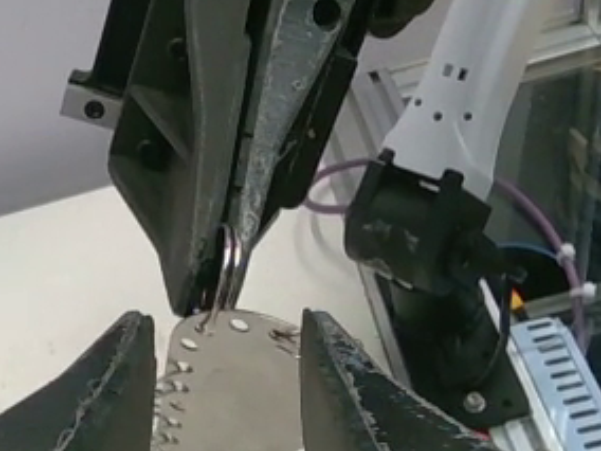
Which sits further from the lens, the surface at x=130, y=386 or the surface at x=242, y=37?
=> surface at x=242, y=37
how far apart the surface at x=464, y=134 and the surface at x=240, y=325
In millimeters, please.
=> 366
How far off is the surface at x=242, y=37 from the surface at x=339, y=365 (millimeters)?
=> 104
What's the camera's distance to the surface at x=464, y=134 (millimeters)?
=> 513
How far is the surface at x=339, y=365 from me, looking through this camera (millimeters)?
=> 115
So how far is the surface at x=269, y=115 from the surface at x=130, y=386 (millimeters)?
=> 96
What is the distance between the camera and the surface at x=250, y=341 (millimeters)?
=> 175
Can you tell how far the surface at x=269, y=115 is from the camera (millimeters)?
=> 192
